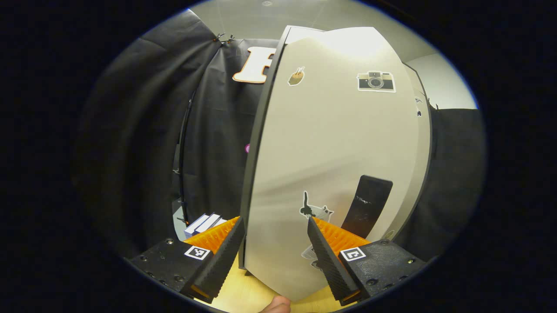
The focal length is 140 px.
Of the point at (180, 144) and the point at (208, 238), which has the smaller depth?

the point at (208, 238)

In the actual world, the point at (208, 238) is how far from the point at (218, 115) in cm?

64.3cm

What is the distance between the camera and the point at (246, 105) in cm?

59.5cm

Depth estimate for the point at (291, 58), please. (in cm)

23.1cm

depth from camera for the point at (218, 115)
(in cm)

60.1cm

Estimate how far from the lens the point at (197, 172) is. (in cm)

61.3cm

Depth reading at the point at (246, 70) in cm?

55.1cm

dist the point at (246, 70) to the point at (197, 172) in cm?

63.1cm

